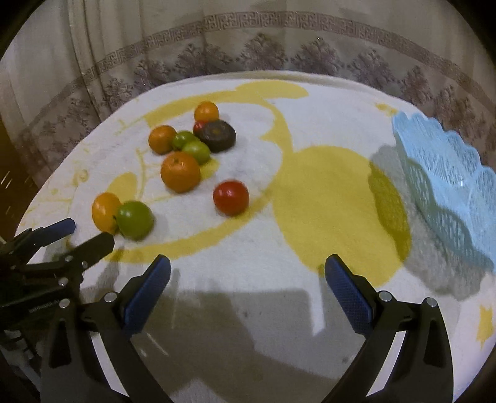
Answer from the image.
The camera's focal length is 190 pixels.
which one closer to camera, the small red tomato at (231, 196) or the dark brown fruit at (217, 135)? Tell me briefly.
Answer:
The small red tomato, it seems.
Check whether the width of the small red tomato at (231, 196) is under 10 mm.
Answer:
No
